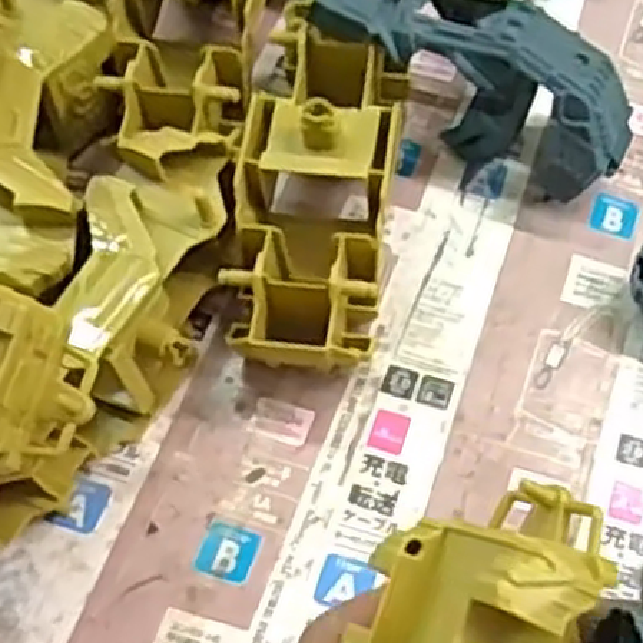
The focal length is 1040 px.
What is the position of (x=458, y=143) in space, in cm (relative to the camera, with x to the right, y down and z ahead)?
(6.1, -7.7, 46.4)

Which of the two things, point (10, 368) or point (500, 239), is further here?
point (500, 239)

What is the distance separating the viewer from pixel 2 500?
37.0 cm

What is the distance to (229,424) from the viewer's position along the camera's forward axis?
404mm

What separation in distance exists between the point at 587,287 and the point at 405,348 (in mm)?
83

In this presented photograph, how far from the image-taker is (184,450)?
1.312ft

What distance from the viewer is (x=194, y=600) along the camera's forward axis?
0.369 metres

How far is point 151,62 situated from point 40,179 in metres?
0.080

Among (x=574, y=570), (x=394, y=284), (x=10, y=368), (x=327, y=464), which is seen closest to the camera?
(x=574, y=570)

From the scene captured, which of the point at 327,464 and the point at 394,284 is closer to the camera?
the point at 327,464

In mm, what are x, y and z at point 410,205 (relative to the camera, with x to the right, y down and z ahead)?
(39, -49, 451)

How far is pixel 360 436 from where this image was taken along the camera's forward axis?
1.305 feet

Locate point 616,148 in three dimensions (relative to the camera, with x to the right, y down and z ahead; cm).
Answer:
(12.1, -7.1, 42.6)

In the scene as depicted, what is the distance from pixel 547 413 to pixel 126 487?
164 millimetres

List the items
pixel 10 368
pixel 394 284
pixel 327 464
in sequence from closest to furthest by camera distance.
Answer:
pixel 10 368, pixel 327 464, pixel 394 284

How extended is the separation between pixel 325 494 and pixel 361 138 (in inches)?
5.49

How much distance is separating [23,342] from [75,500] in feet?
0.281

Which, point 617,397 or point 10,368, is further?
point 617,397

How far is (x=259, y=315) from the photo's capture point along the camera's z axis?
0.385m

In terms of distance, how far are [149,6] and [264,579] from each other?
0.255m

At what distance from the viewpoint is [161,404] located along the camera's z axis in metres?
0.409

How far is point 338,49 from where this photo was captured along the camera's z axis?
429mm

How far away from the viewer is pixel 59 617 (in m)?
0.370
